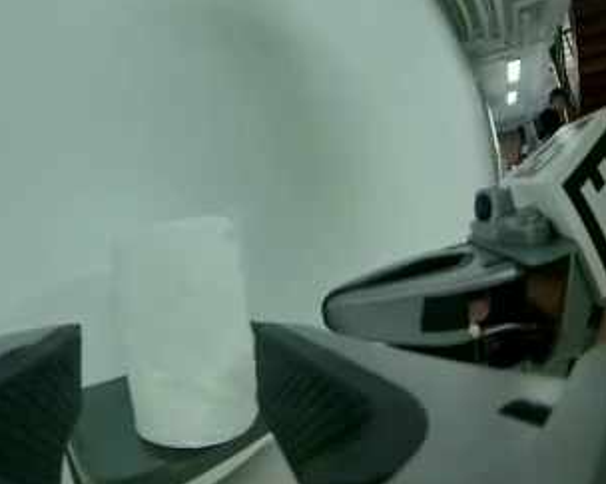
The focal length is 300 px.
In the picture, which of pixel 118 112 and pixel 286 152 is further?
pixel 286 152

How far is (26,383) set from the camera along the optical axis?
47 millimetres

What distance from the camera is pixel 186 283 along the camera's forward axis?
0.12m

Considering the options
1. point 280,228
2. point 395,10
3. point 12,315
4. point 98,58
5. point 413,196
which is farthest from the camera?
point 395,10

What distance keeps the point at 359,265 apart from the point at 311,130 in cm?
19.5

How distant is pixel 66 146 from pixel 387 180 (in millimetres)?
489

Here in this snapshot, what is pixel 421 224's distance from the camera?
678 mm

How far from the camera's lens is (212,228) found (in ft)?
0.45

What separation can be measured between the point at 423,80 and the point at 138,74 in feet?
2.91

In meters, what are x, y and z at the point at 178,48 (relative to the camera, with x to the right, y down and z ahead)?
(-0.090, -0.157, 0.197)

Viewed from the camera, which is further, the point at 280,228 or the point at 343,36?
the point at 343,36

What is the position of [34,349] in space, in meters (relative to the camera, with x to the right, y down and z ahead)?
(-0.063, 0.032, 0.055)

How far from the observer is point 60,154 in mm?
131

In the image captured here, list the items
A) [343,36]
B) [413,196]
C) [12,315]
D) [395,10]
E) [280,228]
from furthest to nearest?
[395,10] → [413,196] → [343,36] → [280,228] → [12,315]

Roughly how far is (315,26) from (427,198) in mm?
473

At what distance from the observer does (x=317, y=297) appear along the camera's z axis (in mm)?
359

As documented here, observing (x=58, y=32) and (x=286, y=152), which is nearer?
(x=58, y=32)

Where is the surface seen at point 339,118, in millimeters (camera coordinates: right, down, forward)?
(57, -163, 405)

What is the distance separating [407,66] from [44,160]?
839mm

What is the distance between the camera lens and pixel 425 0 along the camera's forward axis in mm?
1273

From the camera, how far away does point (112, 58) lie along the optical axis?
152 millimetres

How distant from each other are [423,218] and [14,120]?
71.9 cm

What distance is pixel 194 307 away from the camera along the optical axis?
0.12m
